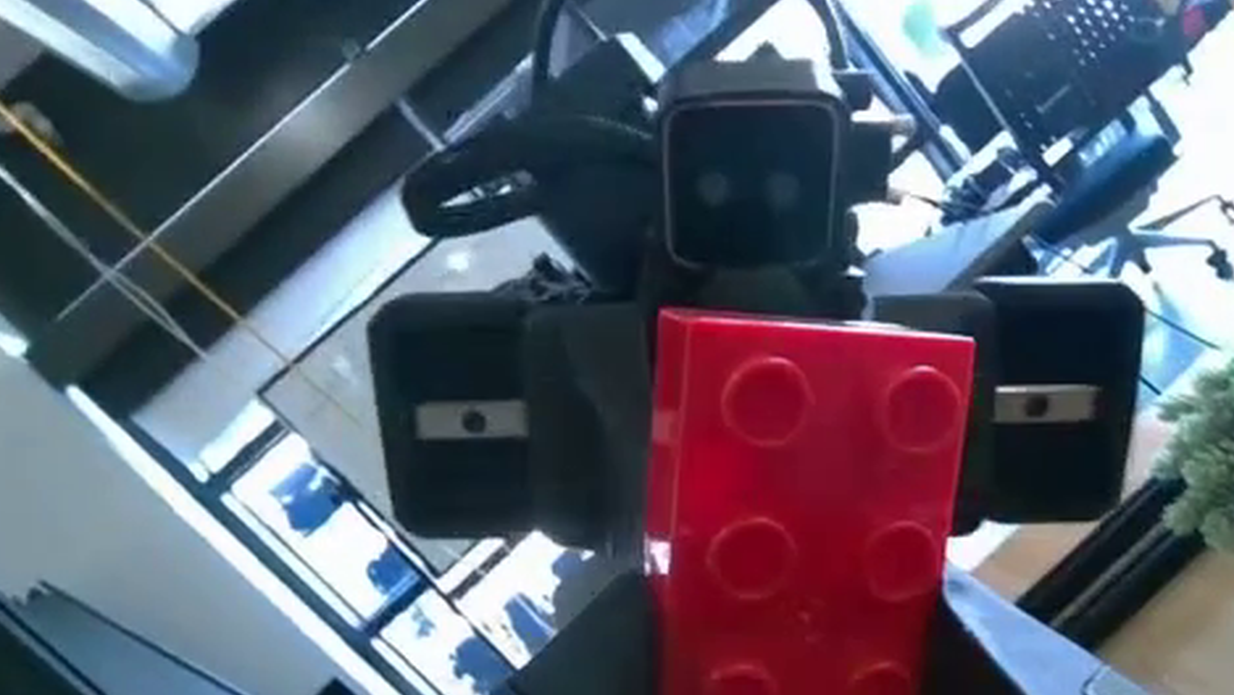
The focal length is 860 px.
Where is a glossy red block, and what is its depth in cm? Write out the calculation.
Position in the image: (811, 409)
Edges: (655, 589), (931, 607)
Span in the image = sqrt((931 - 655)^2 + (607 - 589)^2) = 277 px
Physical span ≈ 3.0 cm
Depth = focal length * physical span / span in the image = 860 * 3.0 / 277 = 9.3 cm
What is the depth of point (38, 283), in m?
3.064
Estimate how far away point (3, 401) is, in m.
2.926
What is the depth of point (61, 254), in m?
3.067
